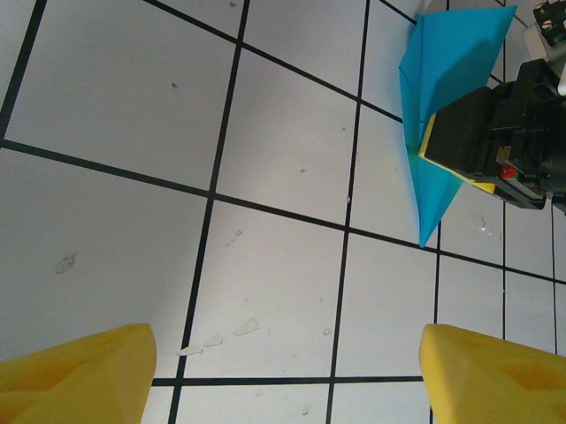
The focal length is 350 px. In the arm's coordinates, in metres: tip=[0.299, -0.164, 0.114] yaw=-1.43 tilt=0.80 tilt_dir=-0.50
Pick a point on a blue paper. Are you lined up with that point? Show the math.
Blue paper: at (455, 44)
Where the gripper would land if lowered straight down: (179, 305)
Error right in the picture ≈ 0.196 m
Error up in the picture ≈ 0.194 m
Picture right, in the arm's axes = (cos(yaw), sin(yaw)) = (cos(-1.43), sin(-1.43)) = (0.140, -0.990)
Picture up, in the arm's axes = (-sin(yaw), cos(yaw)) = (0.990, 0.140)
Move = error right * picture right + error up * picture up = 0.196 * (0.140, -0.990) + 0.194 * (0.990, 0.140) = (0.220, -0.167) m
Goal = tip + move = (0.299, -0.164) + (0.220, -0.167) = (0.519, -0.331) m
Length of the move = sqrt(0.220^2 + (-0.167)^2) = 0.276 m
Lined up (within 0.02 m)? 0.276 >= 0.02, so no
